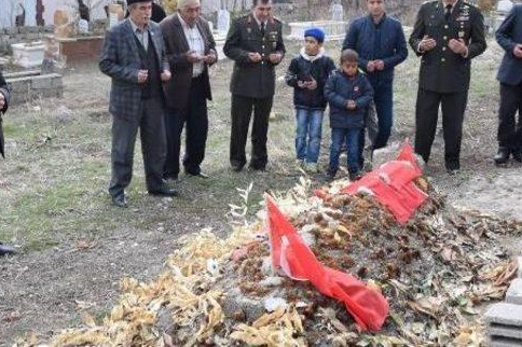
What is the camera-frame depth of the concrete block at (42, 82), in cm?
1239.8
